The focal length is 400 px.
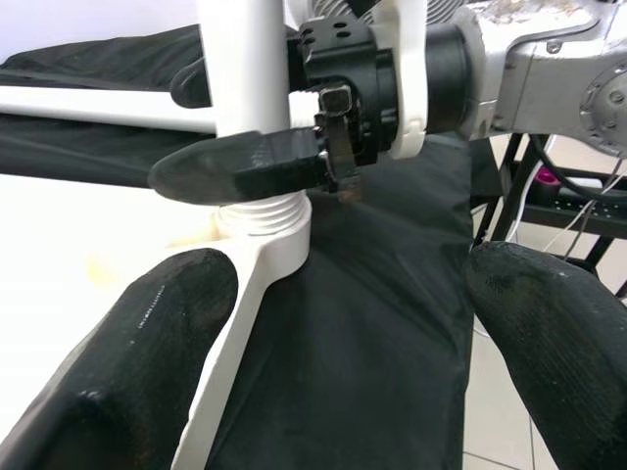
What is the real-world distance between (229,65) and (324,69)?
0.04 m

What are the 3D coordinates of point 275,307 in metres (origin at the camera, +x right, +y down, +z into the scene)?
(-0.023, 0.040, 0.225)

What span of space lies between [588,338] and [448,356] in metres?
0.14

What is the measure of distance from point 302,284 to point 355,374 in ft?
0.22

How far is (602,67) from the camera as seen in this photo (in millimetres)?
145

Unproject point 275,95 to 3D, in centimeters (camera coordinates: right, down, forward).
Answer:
(-1.7, -6.0, 16.9)

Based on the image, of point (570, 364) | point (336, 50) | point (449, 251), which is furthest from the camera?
point (449, 251)

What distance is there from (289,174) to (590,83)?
119 mm

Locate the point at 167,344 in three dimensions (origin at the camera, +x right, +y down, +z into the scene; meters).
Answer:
(-0.025, 0.018, 0.066)

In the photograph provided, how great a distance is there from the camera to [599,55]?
0.14 meters

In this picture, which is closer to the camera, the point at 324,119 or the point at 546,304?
the point at 546,304

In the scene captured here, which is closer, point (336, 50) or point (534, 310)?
point (534, 310)

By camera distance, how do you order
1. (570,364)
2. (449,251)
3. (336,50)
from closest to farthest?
(570,364) < (336,50) < (449,251)

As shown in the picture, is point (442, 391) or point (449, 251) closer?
point (442, 391)

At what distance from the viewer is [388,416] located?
0.570 ft

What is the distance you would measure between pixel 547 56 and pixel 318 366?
0.16m

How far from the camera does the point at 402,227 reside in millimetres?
272

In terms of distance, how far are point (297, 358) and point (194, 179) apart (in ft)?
0.33

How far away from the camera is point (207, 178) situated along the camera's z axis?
0.15 m

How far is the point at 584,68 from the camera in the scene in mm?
146

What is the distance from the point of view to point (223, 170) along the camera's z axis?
151 millimetres

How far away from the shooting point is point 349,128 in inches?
5.81

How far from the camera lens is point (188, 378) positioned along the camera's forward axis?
75mm
